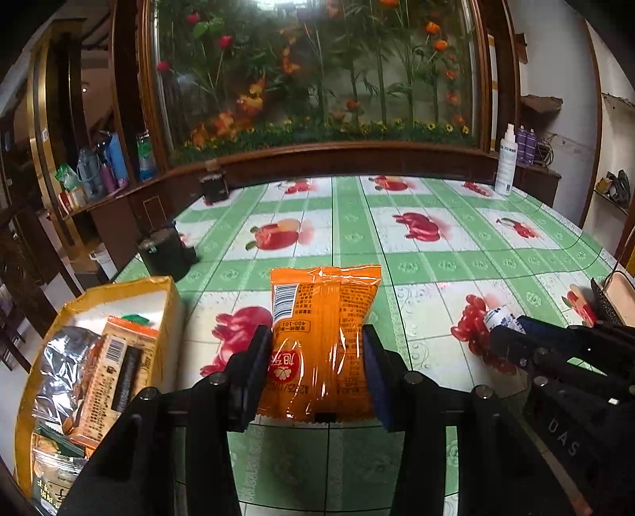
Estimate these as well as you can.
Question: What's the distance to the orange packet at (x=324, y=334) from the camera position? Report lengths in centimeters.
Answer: Approx. 10.7 centimeters

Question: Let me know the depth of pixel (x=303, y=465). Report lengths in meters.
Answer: Approx. 0.113 meters

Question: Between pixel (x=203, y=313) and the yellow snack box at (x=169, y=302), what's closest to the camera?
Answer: The yellow snack box at (x=169, y=302)

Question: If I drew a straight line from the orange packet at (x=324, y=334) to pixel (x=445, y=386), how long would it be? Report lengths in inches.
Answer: Approx. 4.5 inches

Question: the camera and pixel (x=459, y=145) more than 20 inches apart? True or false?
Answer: True

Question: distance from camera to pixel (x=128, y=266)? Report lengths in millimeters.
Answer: Approx. 292 millimeters

